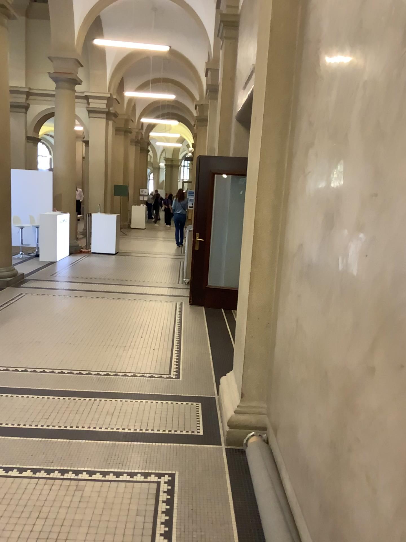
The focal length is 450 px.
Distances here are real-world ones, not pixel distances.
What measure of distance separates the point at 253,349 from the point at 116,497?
1264mm

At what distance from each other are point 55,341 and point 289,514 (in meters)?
3.20

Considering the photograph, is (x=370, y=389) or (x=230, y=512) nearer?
(x=370, y=389)

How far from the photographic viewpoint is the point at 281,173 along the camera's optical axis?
2803 mm

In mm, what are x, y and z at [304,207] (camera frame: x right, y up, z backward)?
(517, 318, -2309)

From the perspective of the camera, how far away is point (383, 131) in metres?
1.41

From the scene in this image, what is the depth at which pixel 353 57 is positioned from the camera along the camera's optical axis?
173 cm

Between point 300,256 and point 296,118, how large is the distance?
82 centimetres

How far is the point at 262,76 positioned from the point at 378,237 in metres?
1.79

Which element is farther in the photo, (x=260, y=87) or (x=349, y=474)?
(x=260, y=87)

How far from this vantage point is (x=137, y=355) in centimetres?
443

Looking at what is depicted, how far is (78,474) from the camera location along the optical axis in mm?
2580

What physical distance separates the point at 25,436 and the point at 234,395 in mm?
1419

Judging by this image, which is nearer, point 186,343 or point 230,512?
point 230,512

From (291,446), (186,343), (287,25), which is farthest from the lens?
(186,343)

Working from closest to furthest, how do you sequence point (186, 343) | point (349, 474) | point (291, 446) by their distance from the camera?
1. point (349, 474)
2. point (291, 446)
3. point (186, 343)

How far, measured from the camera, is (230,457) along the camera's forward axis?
2877mm

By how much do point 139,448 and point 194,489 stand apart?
0.52 metres

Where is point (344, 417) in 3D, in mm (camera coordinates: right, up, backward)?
(505, -529, -1613)

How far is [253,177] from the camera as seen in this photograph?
9.63 ft

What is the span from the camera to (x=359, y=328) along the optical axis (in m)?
1.54

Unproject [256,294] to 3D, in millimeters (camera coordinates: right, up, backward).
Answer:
(358, -171, -3094)

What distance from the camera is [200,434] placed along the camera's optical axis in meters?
3.11
